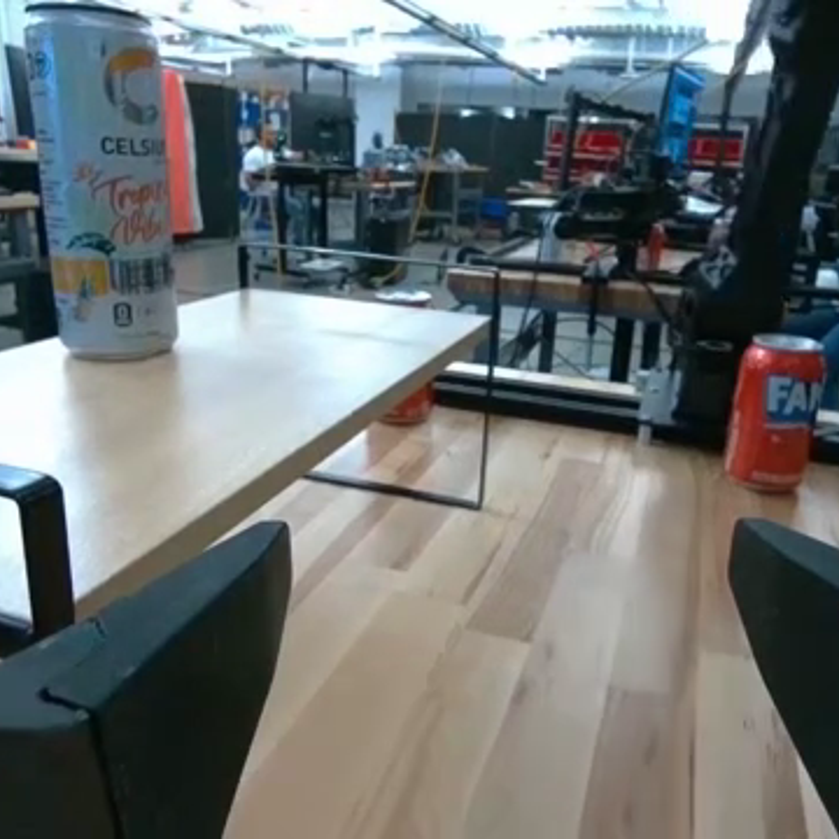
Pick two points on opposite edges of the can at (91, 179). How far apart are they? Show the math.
Real size ≈ 5.5 cm
Edge pixels: (40, 184), (168, 173)
Size in the image = √((168 − 40)² + (184 − 173)²) = 128 px
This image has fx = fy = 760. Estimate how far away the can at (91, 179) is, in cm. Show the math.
Distance = focal length × real size / size in the image = 760 × 5.5 / 128 = 32.7 cm
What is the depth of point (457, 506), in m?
0.58
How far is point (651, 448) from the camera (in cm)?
71.7
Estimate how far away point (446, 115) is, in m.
4.09
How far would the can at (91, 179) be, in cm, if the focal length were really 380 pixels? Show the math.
Distance = focal length × real size / size in the image = 380 × 5.5 / 128 = 16.3 cm
